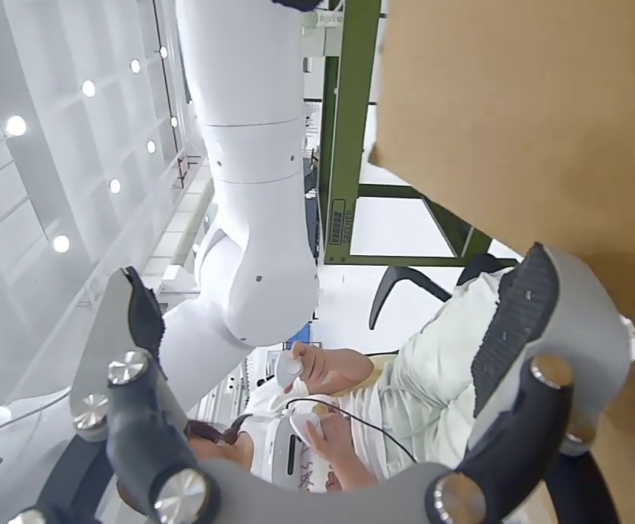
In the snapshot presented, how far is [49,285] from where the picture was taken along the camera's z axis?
5142mm

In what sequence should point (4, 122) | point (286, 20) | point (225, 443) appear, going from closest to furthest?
1. point (286, 20)
2. point (225, 443)
3. point (4, 122)

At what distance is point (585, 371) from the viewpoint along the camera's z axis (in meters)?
0.073

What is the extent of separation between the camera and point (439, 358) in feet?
2.169

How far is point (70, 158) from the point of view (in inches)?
205.71

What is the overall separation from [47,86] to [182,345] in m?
6.118

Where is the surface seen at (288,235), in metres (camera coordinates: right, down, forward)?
(-0.026, -0.021, 0.305)

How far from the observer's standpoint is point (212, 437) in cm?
79.0

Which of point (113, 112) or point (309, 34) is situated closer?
point (309, 34)

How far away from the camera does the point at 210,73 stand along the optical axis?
0.222 meters

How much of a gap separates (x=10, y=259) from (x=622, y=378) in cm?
606.6

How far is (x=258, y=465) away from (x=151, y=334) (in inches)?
32.07

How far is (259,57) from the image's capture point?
222mm

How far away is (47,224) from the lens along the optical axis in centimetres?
521.4

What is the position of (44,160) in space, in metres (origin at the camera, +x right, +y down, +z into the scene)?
(-3.692, -1.357, 4.876)

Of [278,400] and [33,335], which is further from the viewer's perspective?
[33,335]

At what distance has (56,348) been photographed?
474.1 centimetres

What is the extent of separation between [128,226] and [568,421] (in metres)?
6.873

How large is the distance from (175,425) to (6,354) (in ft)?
19.253

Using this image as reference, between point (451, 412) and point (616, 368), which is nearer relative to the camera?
point (616, 368)

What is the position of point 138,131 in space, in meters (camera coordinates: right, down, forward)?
(-3.250, -2.338, 6.542)

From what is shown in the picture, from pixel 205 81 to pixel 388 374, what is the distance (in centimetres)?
72.3

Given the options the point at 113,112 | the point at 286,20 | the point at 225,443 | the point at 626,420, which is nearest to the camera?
the point at 626,420
